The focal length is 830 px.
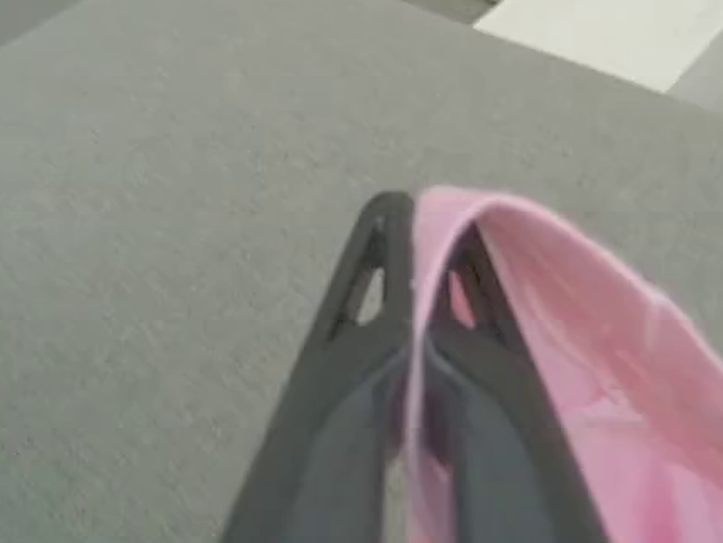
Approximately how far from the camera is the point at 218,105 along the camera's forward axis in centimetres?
46.8

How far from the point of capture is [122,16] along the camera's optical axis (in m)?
0.570

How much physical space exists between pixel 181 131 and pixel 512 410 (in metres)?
0.407

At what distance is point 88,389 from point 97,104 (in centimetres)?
21.1

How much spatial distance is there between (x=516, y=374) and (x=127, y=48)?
508 mm

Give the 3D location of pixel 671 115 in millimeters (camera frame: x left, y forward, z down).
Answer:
(-156, 409, -77)

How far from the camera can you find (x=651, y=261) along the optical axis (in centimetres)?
34.5

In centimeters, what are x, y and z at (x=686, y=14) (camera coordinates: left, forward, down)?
(-33.1, 80.9, -25.7)

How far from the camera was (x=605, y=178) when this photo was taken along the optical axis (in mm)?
383

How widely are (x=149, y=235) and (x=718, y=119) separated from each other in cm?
28.6

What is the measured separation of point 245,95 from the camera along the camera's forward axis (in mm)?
471

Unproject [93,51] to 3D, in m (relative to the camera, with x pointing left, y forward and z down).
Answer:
(0.175, 0.540, -0.144)

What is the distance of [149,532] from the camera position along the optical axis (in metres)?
0.308

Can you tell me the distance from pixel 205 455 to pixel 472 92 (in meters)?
0.235

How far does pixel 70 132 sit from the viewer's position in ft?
1.575

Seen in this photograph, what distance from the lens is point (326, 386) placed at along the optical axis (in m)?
0.079

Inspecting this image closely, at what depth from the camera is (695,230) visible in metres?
0.354
